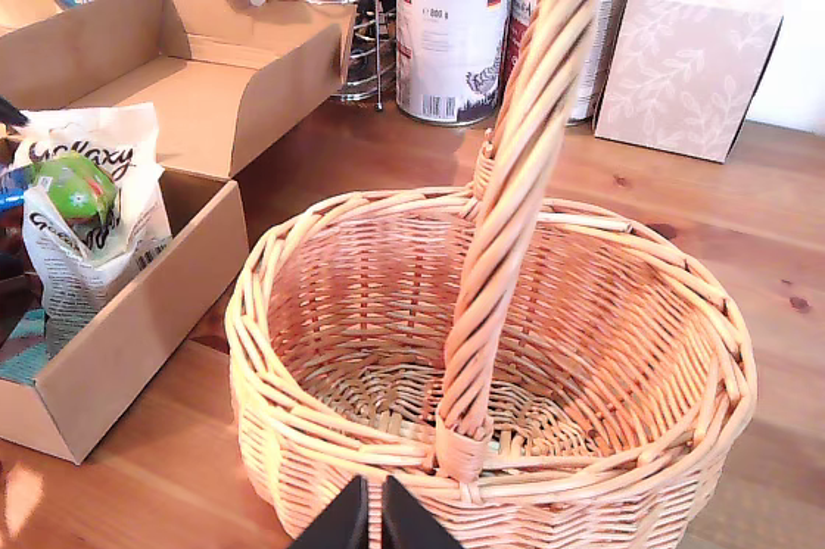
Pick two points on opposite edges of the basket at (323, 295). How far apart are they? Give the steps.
True size ≈ 21.7 cm
Edges: (243, 461), (677, 249)
Apparent size = √((677 - 243)² + (461 - 249)²) = 483 px
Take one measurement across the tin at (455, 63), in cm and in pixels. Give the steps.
True size ≈ 9.4 cm
Edges: (397, 63), (500, 63)
Apparent size = 500 - 397 = 103 px
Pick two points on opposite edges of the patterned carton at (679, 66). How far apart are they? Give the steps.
True size ≈ 11.2 cm
Edges: (616, 51), (758, 85)
Apparent size = √((758 - 616)² + (85 - 51)²) = 146 px
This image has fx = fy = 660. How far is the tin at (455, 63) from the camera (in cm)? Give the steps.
Distance = focal length · true size / apparent size = 660 · 9.4 / 103 = 60.2 cm
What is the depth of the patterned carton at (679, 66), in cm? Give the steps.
Distance = focal length · true size / apparent size = 660 · 11.2 / 146 = 50.6 cm
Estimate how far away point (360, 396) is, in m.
0.386
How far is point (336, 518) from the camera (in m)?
0.109
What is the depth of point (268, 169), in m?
0.589
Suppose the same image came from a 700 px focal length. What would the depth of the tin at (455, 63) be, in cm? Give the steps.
Distance = focal length · true size / apparent size = 700 · 9.4 / 103 = 63.9 cm
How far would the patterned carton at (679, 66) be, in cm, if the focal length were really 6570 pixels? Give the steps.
Distance = focal length · true size / apparent size = 6570 · 11.2 / 146 = 504.0 cm
